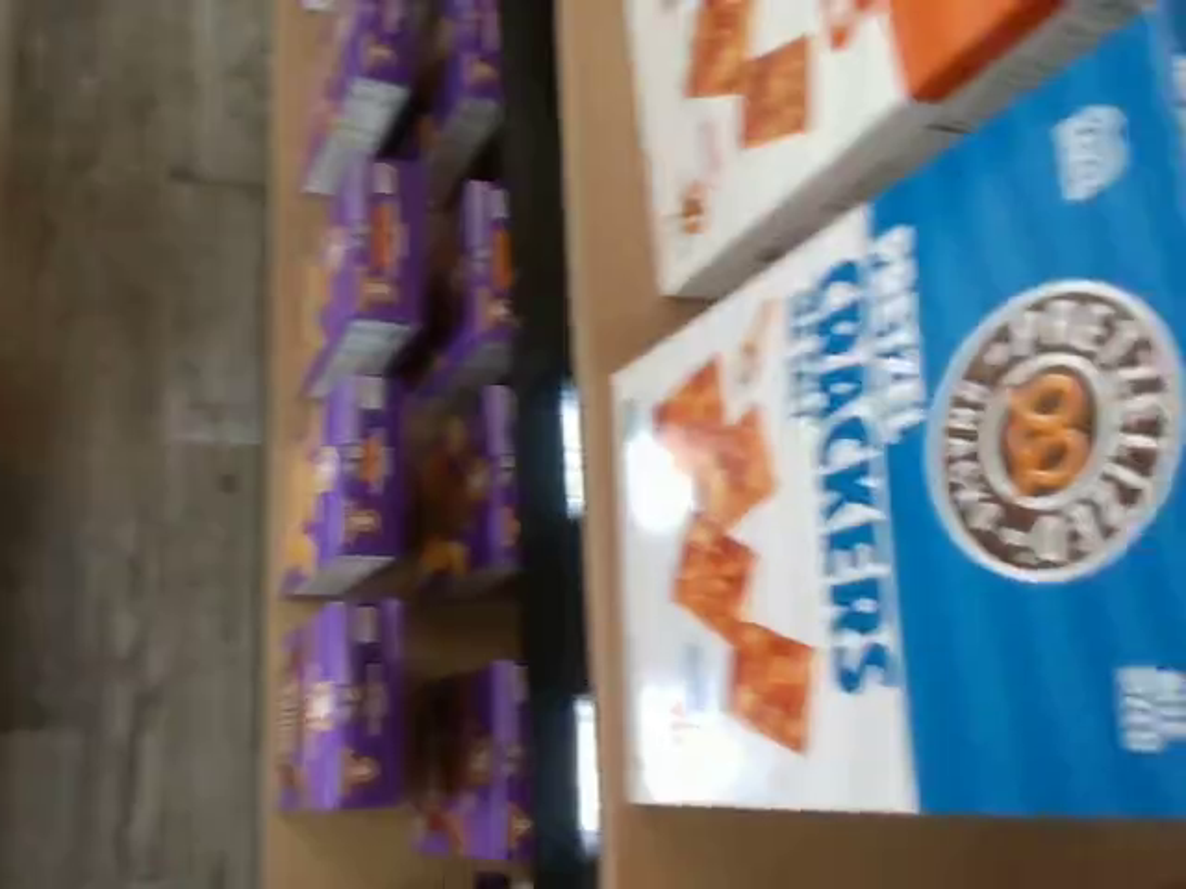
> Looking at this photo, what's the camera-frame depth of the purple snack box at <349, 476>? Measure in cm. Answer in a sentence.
The distance between the lens and the purple snack box at <349, 476> is 80.8 cm.
